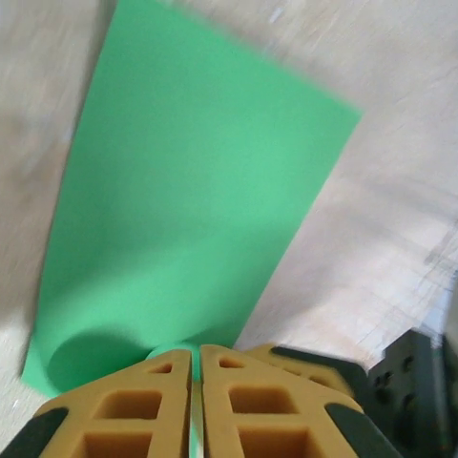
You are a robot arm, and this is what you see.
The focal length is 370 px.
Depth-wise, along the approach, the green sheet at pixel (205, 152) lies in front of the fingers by 3 centimeters.
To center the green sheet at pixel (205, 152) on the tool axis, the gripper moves 0 centimeters right and 4 centimeters up.
